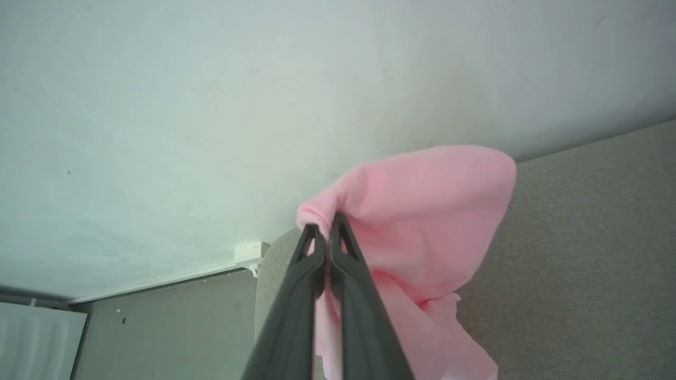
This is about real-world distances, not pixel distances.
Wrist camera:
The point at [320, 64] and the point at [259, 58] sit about 6 cm from each other.
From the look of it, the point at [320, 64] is 28 cm from the camera.
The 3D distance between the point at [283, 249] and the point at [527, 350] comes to 33 cm.
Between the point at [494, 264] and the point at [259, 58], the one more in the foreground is the point at [259, 58].
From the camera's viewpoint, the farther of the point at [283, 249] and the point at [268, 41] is the point at [283, 249].
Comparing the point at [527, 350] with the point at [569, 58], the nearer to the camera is the point at [527, 350].
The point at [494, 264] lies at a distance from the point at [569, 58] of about 27 cm.
